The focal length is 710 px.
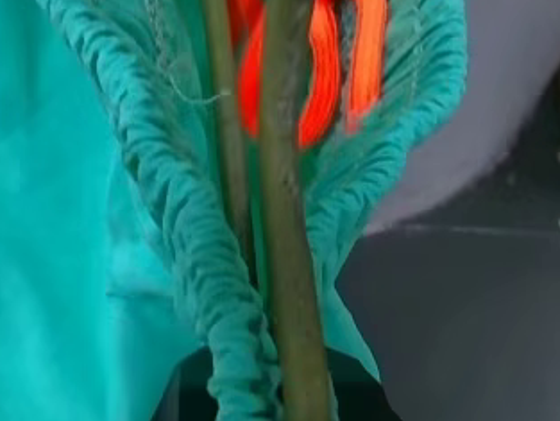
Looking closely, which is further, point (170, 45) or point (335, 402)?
point (170, 45)

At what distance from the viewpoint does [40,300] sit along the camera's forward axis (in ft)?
0.585

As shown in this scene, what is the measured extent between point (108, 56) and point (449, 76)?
0.056 metres

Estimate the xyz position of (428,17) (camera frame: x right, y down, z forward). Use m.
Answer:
(0.021, -0.028, 0.111)

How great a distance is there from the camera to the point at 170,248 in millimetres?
75

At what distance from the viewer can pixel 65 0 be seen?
93 millimetres

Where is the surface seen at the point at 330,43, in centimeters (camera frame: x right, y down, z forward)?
(0.8, -2.8, 12.7)

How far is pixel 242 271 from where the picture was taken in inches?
2.80

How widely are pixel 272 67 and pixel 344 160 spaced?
0.93 inches

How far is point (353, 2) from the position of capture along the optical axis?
11.9cm

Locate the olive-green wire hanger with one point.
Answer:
(297, 224)

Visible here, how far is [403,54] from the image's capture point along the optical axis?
111 millimetres

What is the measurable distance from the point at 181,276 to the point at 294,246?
0.039ft

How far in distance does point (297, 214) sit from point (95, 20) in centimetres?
3.8

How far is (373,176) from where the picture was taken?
0.093 metres

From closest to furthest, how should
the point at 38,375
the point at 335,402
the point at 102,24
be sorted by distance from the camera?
the point at 335,402 → the point at 102,24 → the point at 38,375

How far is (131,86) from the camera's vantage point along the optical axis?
84 mm
